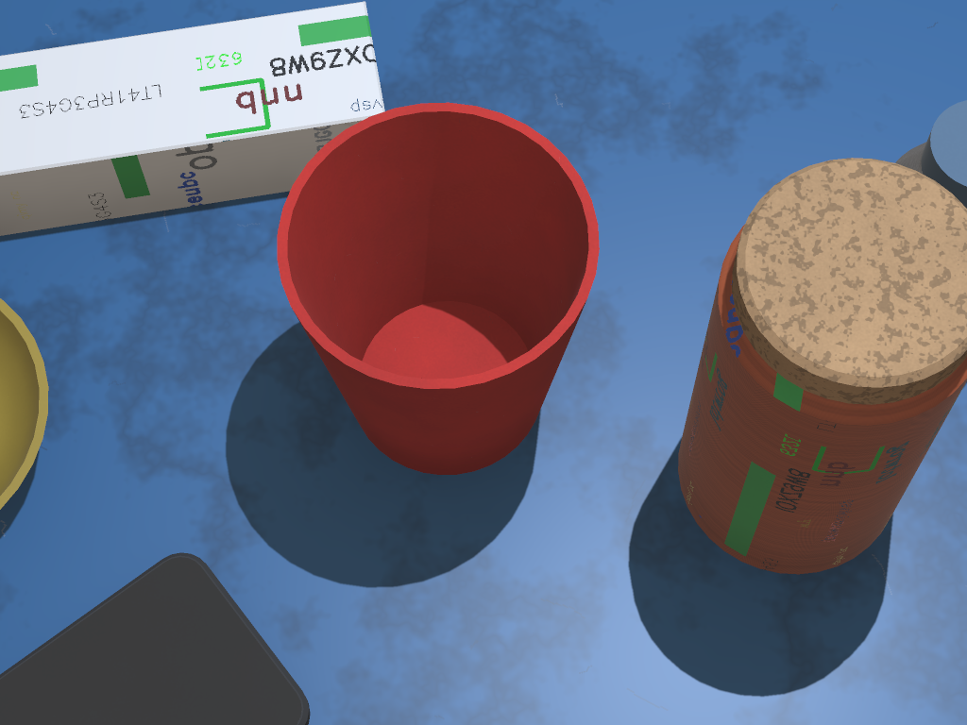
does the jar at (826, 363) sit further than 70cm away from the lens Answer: no
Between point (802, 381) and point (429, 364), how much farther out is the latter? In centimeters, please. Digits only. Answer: 15.3
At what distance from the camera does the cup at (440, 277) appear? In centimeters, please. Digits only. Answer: 63.8
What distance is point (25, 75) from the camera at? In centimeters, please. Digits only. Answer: 64.4
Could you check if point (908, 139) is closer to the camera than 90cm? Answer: yes
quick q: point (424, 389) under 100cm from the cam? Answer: yes
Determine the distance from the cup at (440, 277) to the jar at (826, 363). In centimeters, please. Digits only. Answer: 18.9
